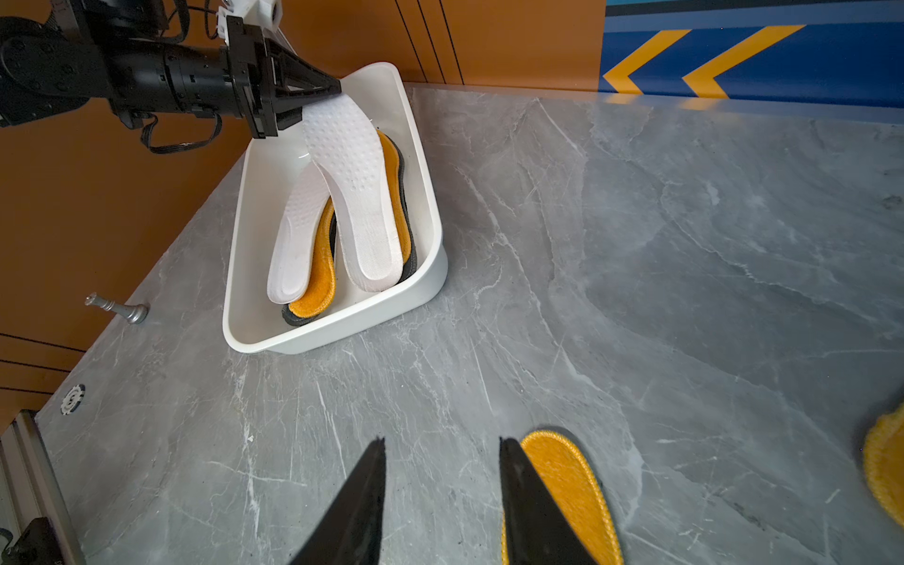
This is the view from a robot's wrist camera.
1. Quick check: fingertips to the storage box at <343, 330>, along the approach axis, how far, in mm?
That'd be 198 mm.
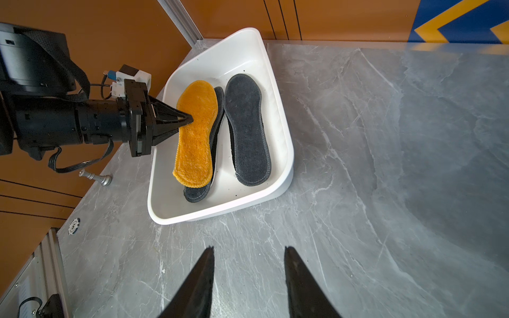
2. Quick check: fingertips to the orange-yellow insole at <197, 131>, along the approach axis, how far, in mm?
That'd be 246 mm.
